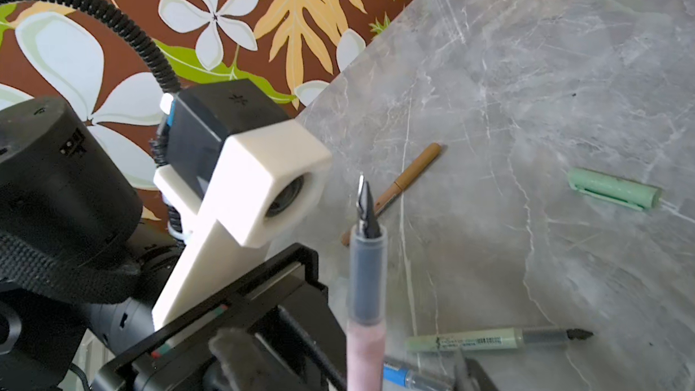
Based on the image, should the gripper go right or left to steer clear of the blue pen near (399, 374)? left
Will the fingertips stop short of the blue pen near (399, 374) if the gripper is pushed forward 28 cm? no
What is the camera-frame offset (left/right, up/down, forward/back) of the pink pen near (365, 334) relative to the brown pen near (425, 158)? left by 7.0 cm / down by 5.2 cm / back by 28.6 cm
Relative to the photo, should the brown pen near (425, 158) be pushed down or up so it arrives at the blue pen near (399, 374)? down
